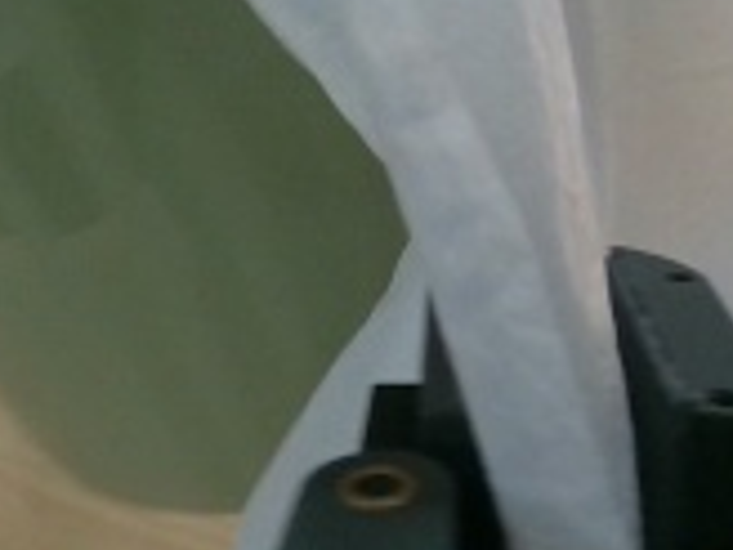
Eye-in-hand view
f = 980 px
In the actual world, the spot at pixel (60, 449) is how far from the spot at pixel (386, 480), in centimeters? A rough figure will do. Roughly 18 cm.
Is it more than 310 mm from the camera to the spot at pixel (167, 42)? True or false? false
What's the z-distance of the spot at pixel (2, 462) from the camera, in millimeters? Maybe 263 mm.
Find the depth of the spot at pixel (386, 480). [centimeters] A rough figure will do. Roughly 7 cm.
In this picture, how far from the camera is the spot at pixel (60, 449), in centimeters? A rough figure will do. Approximately 24 cm.
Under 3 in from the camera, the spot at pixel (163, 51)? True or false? false
